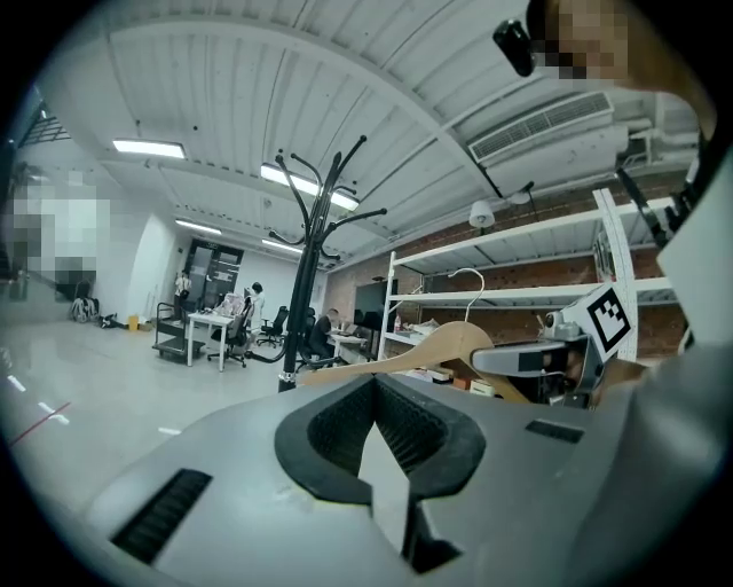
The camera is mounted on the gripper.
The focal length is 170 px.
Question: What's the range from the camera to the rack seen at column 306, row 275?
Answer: Relative to the camera, the rack seen at column 306, row 275 sits at a depth of 0.45 m.

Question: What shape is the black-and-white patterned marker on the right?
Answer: Square

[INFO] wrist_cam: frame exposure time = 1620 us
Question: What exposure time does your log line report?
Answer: 1620 us

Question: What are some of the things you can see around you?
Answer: Coat stand, shelving, desks, office chairs, people, ceiling lights

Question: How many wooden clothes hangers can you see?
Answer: There is one wooden clothes hanger.

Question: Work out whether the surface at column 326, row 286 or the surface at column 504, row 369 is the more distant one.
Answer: Between the surface at column 504, row 369 and the surface at column 326, row 286, the one that lies farther from the camera is the surface at column 326, row 286.

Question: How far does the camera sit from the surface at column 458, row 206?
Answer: Looking through the camera, the surface at column 458, row 206 is about 2.19 m away.

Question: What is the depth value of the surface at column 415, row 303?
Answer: Measured from the camera, the surface at column 415, row 303 is 2.37 m away.

